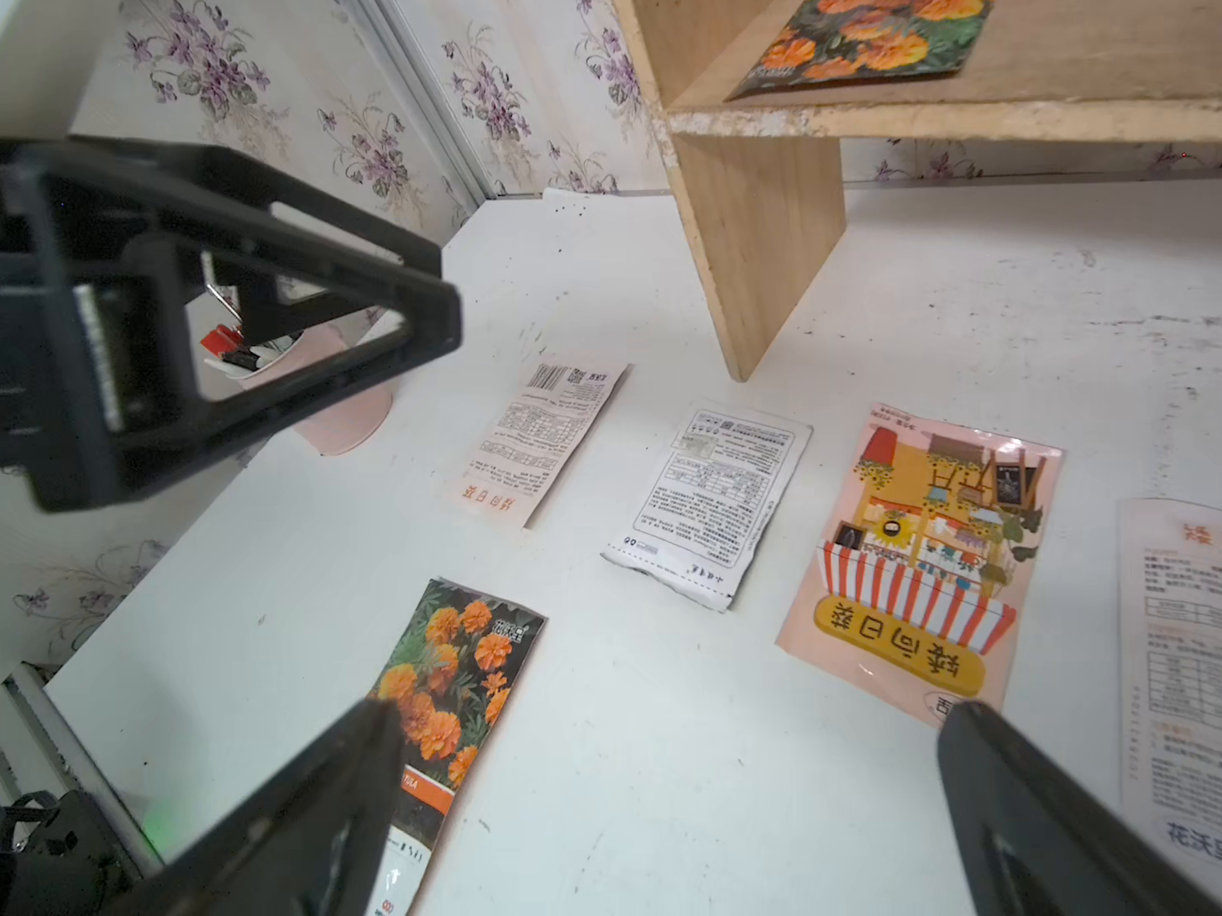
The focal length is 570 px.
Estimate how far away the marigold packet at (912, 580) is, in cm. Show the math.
Actual size ≈ 17.1 cm
Edge pixels: (883, 698), (951, 425)
Size in pixels = sqrt((951 - 883)^2 + (698 - 425)^2) = 281 px
Distance from the camera = focal length * actual size / size in pixels = 570 * 17.1 / 281 = 34.7 cm
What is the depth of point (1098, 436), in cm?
34.8
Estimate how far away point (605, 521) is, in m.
0.428
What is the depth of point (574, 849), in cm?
30.2
